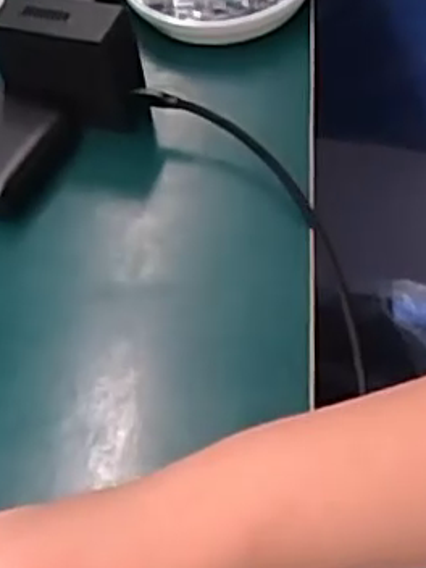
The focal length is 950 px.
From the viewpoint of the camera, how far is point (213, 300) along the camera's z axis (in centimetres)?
47.9

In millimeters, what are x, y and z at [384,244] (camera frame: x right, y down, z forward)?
(190, -44, 1044)

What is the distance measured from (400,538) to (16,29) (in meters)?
0.328

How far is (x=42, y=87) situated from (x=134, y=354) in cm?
16.8

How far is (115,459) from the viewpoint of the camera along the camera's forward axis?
447mm

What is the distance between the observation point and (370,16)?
87.6 centimetres

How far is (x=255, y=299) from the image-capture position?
1.573 feet

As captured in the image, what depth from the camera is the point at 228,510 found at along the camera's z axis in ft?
1.197

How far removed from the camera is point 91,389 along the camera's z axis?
1.538ft

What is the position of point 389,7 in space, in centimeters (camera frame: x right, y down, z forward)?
(16.7, -26.1, 86.5)

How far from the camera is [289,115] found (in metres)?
0.596

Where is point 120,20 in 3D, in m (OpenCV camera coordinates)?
(-0.050, -0.143, 0.503)

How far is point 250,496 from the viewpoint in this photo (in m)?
0.367

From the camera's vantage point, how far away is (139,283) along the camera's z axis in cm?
48.9
